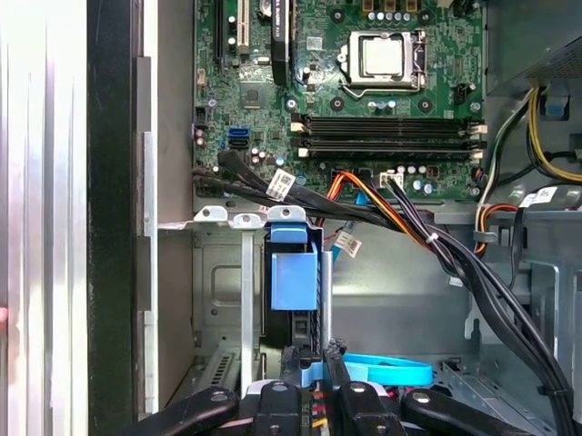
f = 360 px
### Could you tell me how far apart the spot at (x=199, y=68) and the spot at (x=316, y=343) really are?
24.3 cm

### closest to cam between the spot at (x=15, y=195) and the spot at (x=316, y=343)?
That's the spot at (x=316, y=343).

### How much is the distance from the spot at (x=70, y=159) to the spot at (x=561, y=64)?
Around 39.8 cm.

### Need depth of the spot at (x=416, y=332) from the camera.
Roughly 32.5 cm.

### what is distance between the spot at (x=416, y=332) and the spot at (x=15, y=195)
I get 38.0 cm.

